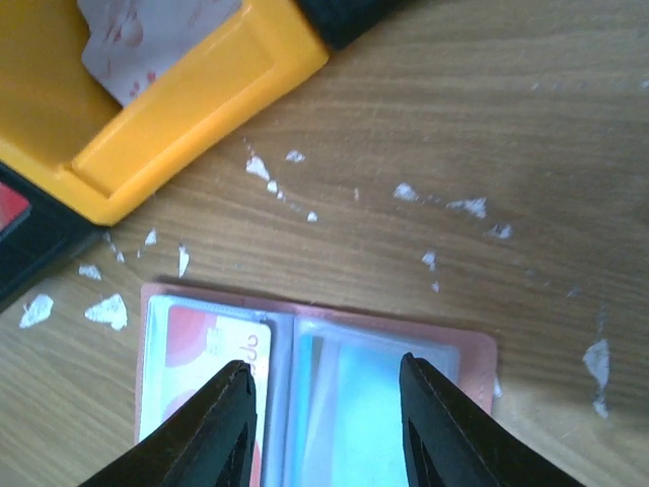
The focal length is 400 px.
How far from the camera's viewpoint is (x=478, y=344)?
13.2 cm

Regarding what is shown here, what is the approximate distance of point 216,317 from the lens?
0.16 metres

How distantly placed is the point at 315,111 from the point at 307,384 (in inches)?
4.24

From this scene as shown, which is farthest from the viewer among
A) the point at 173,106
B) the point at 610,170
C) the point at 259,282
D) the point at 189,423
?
the point at 259,282

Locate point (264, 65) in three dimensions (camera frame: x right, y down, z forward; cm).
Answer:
(-2.1, -6.0, 13.2)

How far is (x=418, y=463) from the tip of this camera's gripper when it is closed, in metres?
0.03

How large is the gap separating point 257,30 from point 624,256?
0.433 feet

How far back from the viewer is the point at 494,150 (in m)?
0.13

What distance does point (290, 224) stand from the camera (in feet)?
0.54

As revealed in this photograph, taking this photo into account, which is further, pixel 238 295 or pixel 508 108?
pixel 238 295

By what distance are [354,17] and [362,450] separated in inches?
5.58

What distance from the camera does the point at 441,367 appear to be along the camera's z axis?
126 millimetres

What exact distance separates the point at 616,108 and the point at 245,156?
0.14 meters

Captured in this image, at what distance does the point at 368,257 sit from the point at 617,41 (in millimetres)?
103

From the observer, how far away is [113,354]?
0.690ft

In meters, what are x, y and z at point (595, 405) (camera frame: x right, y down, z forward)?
(0.082, 0.048, 0.119)

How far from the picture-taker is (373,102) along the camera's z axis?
0.15 meters

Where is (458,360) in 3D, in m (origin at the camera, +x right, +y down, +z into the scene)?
(0.043, 0.038, 0.129)

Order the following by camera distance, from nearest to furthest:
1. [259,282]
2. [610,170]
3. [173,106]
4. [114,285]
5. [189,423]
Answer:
[189,423], [610,170], [173,106], [259,282], [114,285]

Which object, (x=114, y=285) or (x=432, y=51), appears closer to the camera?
(x=432, y=51)

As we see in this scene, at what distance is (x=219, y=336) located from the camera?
0.16m

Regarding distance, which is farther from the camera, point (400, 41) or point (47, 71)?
point (47, 71)

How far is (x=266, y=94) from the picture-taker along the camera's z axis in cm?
13.7

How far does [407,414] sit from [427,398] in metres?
0.02

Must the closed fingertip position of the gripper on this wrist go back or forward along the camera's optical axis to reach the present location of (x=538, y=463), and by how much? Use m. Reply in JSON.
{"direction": "back", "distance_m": 0.043}

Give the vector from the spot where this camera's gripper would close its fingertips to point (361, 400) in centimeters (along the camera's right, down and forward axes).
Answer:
(1.2, 2.1, 4.2)

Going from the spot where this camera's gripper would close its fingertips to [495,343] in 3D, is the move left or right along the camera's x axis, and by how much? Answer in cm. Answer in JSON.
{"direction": "right", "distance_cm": 5.5}
